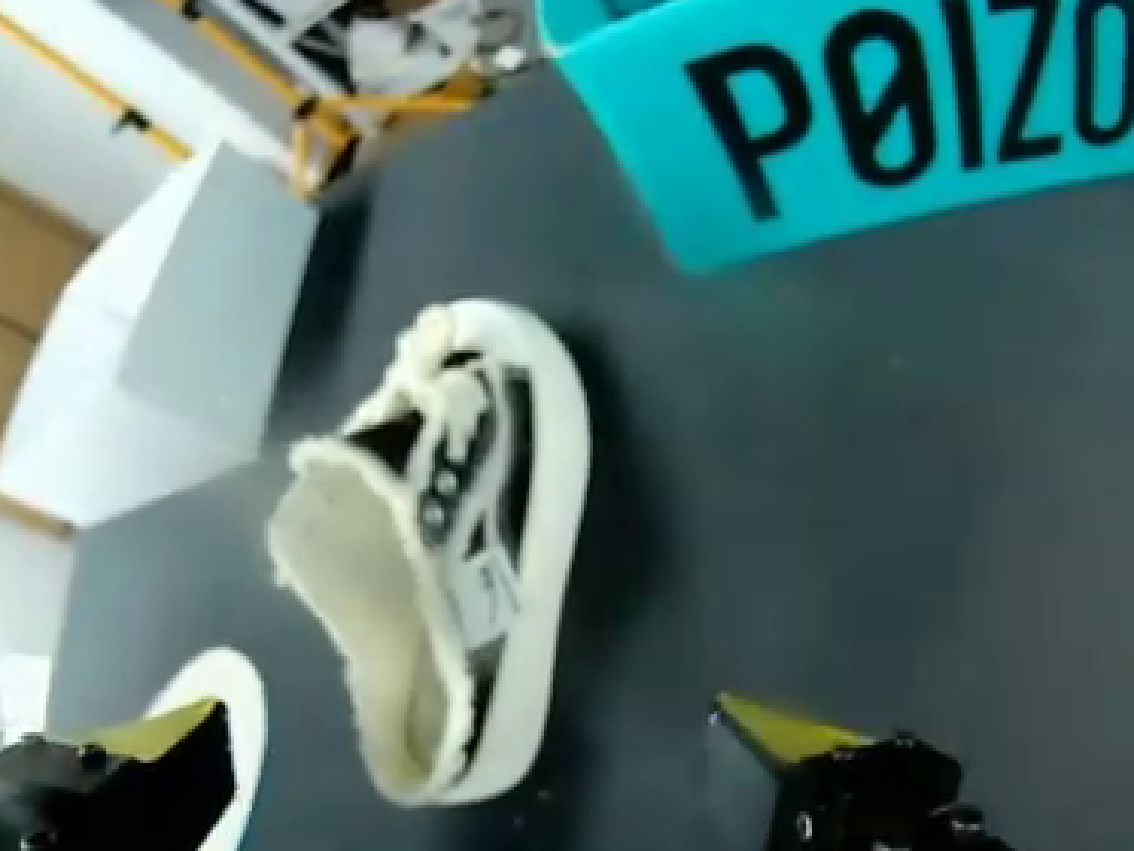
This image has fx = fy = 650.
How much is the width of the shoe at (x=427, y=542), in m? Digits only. 0.141
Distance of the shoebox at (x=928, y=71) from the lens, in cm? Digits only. 17.8
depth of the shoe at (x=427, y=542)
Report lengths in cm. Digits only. 24.4
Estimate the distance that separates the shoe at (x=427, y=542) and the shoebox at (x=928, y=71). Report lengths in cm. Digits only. 29.5
